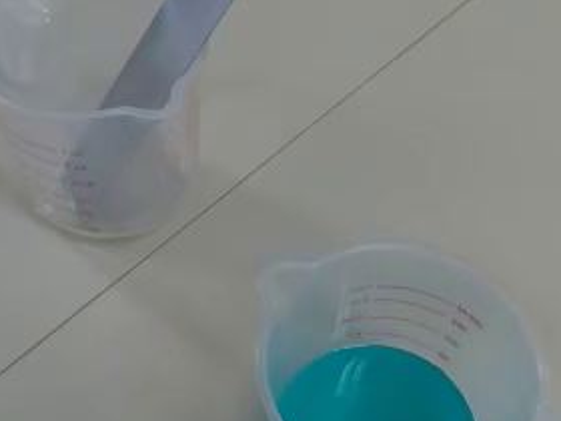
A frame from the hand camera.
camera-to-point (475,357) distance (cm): 28.5
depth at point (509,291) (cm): 36.9
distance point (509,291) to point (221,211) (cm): 14.5
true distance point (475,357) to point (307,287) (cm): 7.1
